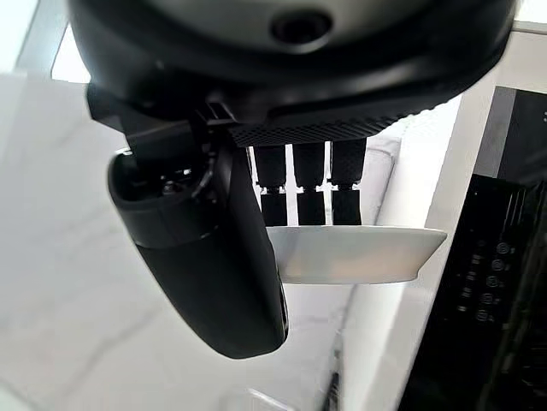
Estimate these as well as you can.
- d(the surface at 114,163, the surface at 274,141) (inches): 2
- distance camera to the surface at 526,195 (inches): 13
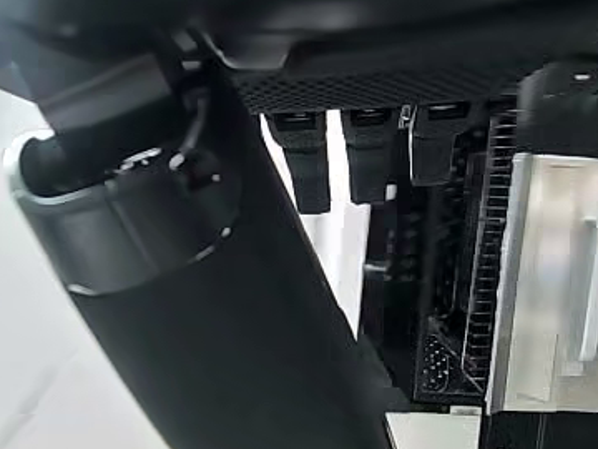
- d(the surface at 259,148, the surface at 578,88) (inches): 21
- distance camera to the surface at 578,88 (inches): 20
